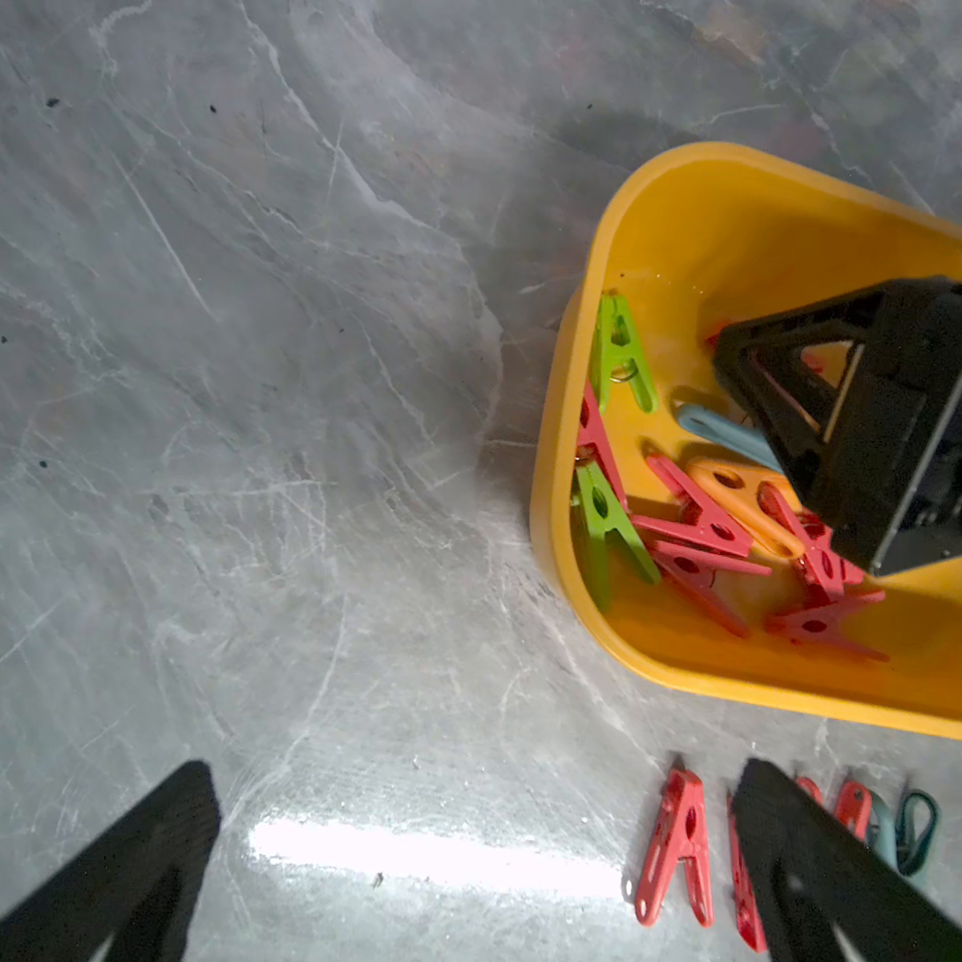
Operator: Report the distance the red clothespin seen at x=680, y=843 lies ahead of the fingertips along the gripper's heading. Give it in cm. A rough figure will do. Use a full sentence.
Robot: Depth-wise, along the approach, the red clothespin seen at x=680, y=843 lies in front of the fingers by 7 centimeters.
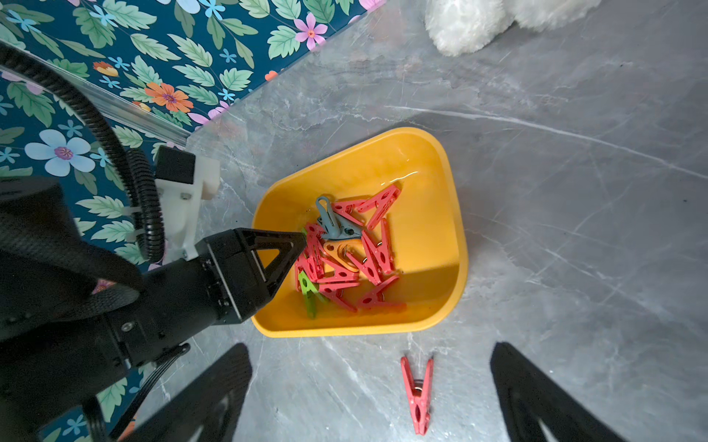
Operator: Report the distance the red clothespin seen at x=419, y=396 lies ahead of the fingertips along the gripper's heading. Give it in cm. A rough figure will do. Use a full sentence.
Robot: Depth-wise, along the approach, the red clothespin seen at x=419, y=396 lies in front of the fingers by 7 centimeters.
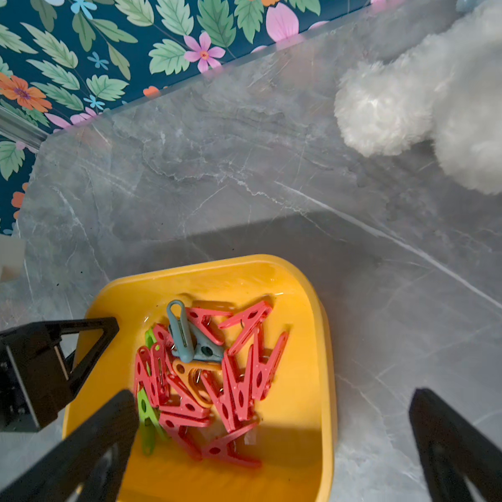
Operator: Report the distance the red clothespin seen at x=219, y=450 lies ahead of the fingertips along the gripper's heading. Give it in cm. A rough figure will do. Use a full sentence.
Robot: Depth-wise, along the approach, the red clothespin seen at x=219, y=450 lies in front of the fingers by 8 centimeters.
